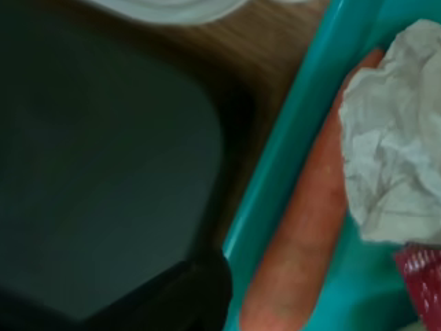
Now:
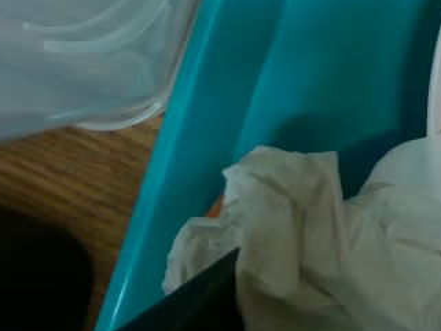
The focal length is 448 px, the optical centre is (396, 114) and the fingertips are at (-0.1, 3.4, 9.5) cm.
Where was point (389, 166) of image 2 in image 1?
out of view
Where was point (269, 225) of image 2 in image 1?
[439, 74]
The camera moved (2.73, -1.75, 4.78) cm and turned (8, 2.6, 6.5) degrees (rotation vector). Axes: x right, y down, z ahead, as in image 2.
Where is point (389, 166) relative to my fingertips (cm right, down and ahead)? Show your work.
Same point in image 1: out of view, so can't triangulate
Estimated depth ≈ 10.5 cm
Right of the camera = (x − centre x) × depth / focal length = (389 − 396) × 10.5 / 448 = -0.2 cm
Down from the camera = (y − centre y) × depth / focal length = (166 − 114) × 10.5 / 448 = 1.2 cm
Offset = (right, down, depth) − fingertips = (-0.2, 1.2, 10.5) − (-0.1, 3.4, 9.5) = (-0.1, -2.2, 1.0) cm
Between the fingers? no
